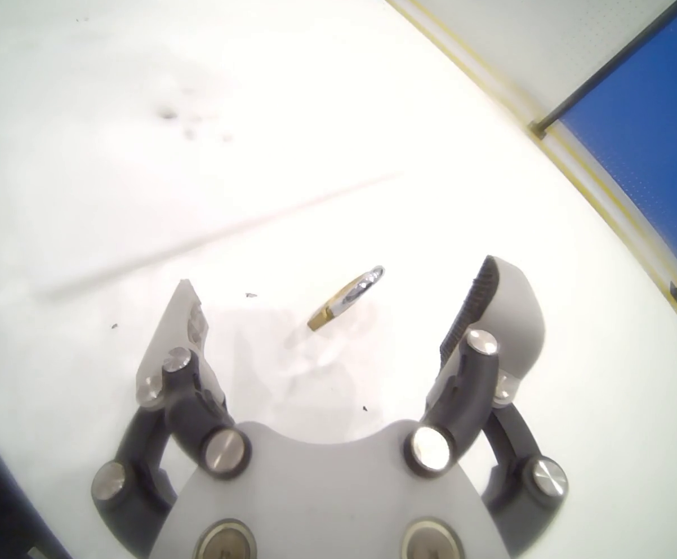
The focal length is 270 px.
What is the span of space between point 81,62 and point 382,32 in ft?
1.175

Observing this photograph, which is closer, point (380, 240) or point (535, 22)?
point (380, 240)

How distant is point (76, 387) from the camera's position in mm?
138

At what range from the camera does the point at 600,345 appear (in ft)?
0.920

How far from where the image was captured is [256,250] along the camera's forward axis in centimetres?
19.3

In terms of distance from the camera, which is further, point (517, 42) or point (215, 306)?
point (517, 42)

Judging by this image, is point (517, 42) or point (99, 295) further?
point (517, 42)

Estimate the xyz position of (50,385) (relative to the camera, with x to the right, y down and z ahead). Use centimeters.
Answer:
(-15.2, 5.7, 13.4)

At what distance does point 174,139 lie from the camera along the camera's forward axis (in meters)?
0.197

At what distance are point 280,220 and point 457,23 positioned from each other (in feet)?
7.433

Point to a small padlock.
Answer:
(346, 299)

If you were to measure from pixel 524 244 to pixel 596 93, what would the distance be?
189.9cm

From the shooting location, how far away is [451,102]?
0.343 m

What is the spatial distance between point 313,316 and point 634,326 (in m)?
0.405

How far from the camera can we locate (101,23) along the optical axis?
0.206m

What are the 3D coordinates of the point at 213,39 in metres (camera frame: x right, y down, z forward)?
(-0.123, -0.235, 0.242)

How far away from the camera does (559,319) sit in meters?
0.273

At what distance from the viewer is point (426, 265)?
0.240m
